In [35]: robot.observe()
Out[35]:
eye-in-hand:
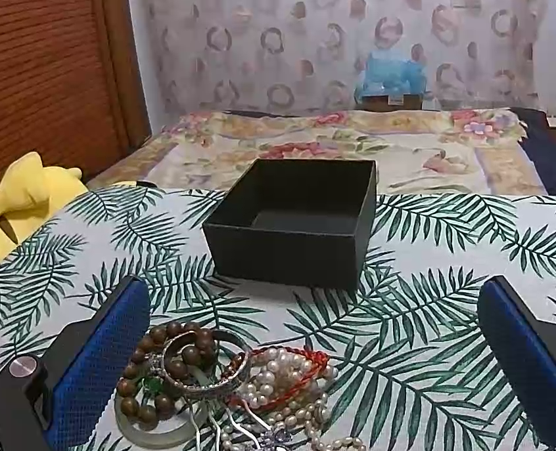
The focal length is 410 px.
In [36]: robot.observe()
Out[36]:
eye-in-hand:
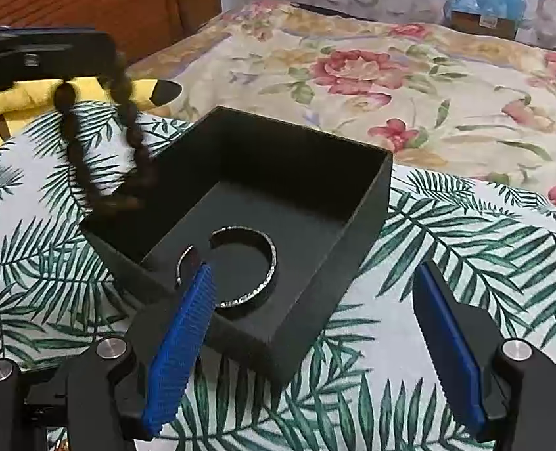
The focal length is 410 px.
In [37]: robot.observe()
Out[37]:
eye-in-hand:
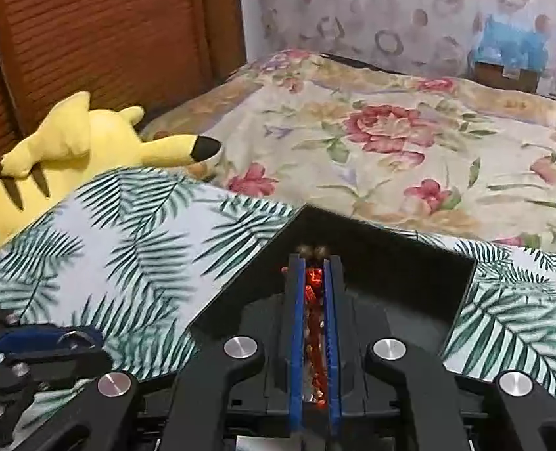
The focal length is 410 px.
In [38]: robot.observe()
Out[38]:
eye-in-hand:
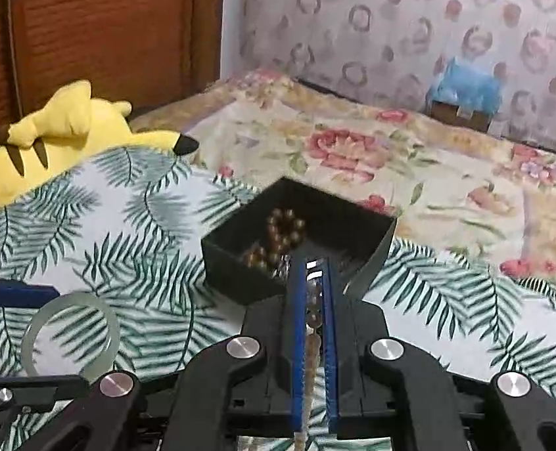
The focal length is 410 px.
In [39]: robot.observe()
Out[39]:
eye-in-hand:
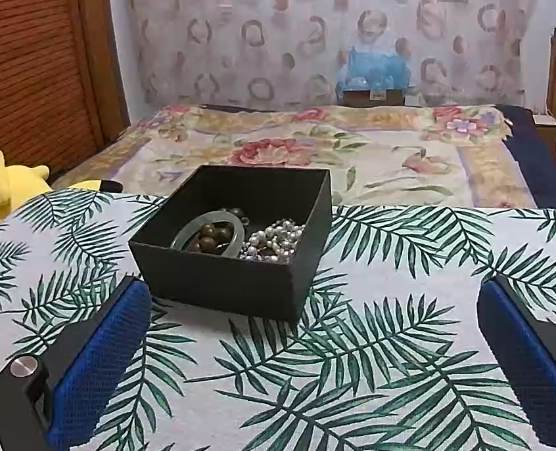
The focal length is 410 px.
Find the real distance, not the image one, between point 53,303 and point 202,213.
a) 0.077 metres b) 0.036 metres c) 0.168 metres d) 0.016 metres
c
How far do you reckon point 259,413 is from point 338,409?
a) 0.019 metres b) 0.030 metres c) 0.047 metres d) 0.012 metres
c
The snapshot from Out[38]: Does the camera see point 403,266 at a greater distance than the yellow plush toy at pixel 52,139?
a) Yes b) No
b
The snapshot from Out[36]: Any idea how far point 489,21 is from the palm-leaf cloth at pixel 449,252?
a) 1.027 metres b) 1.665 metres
b
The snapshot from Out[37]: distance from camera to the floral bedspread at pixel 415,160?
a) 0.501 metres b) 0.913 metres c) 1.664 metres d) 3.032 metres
b
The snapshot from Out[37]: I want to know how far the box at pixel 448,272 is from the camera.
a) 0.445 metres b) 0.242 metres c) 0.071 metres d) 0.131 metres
b
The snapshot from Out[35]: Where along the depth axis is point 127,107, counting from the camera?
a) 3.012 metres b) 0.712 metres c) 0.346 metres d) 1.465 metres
d
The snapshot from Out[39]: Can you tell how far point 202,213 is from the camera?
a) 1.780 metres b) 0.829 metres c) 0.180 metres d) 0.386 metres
d
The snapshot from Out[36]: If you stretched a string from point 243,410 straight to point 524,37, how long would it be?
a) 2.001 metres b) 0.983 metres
a
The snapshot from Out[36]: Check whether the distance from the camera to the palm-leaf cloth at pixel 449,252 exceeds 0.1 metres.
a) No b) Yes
b
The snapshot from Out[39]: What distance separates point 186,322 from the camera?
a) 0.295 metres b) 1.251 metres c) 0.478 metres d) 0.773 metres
a
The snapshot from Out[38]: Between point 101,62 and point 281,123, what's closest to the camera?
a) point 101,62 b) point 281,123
a
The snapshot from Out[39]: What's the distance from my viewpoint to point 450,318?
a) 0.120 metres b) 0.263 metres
b
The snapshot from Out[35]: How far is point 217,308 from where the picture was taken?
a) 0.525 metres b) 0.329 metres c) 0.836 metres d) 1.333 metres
b
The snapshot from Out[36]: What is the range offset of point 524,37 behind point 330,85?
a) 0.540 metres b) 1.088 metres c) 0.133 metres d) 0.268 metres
a
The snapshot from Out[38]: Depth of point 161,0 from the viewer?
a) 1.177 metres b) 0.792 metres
a
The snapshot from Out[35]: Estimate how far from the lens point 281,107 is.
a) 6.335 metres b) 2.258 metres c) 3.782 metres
b
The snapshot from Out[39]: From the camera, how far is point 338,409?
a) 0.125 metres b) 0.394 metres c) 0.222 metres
c
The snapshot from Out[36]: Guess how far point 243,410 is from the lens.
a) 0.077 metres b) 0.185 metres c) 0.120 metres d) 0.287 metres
b
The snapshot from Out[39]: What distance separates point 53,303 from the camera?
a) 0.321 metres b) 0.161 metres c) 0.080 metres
a
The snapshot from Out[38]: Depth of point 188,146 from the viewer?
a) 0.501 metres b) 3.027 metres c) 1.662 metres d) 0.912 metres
d
